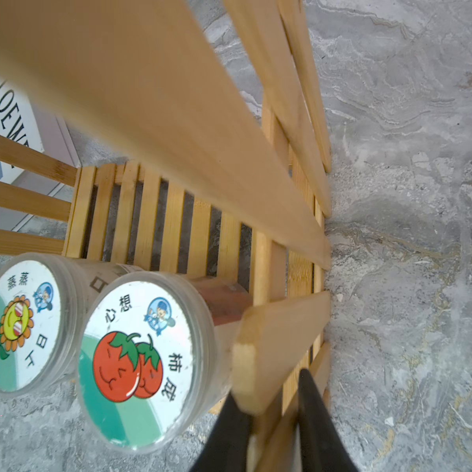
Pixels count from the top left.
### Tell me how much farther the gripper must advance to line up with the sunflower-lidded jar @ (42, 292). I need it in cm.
6.9

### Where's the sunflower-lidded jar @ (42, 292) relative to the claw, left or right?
left

